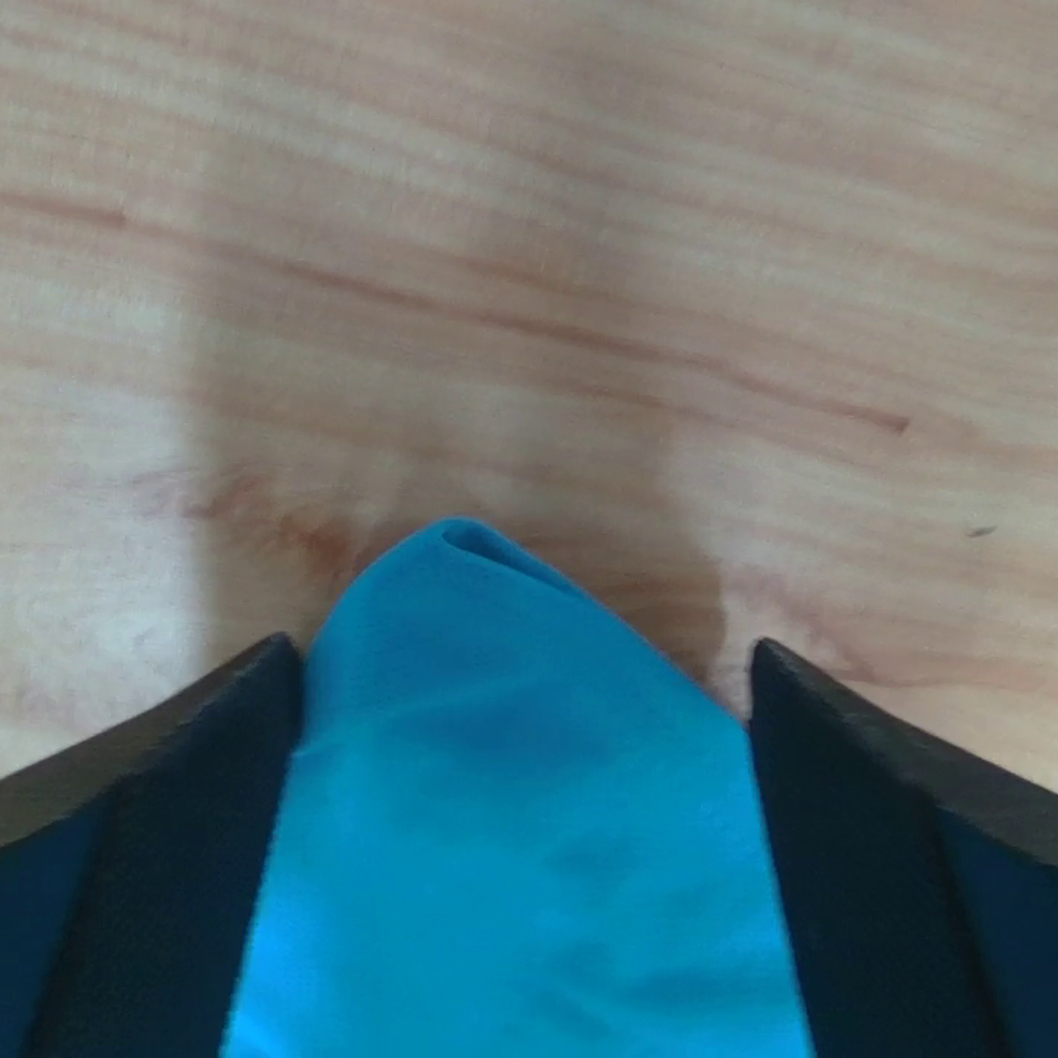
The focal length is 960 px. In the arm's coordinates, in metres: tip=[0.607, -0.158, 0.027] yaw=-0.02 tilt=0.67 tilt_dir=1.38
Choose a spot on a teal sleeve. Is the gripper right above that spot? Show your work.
Teal sleeve: at (522, 861)
Spot straight below the gripper: (521, 660)
Gap right in the image ~ 0.001 m
Gap up in the image ~ -0.034 m
Image right, in the arm's axes = (cos(yaw), sin(yaw)) = (cos(-0.02), sin(-0.02)) = (1.000, -0.020)
Image up, in the arm's axes = (-sin(yaw), cos(yaw)) = (0.020, 1.000)
Move = gap right * image right + gap up * image up = 0.001 * (1.000, -0.020) + (-0.034) * (0.020, 1.000) = (0.000, -0.034) m
New position = tip + move = (0.607, -0.158) + (0.000, -0.034) = (0.607, -0.192) m
Length of the move = sqrt(0.000**2 + (-0.034)**2) = 0.034 m
Lined up (within 0.02 m)? 0.034 >= 0.02, so no
